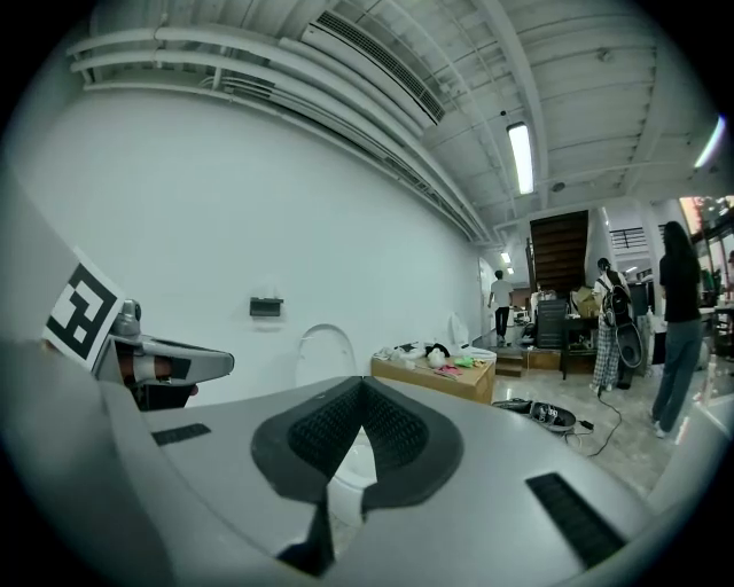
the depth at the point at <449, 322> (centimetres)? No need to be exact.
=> 243
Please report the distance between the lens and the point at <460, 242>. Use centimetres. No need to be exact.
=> 324
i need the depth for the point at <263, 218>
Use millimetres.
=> 948
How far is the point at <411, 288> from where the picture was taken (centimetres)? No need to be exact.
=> 187
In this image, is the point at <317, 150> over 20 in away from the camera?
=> Yes
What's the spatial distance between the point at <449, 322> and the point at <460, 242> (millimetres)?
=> 1816
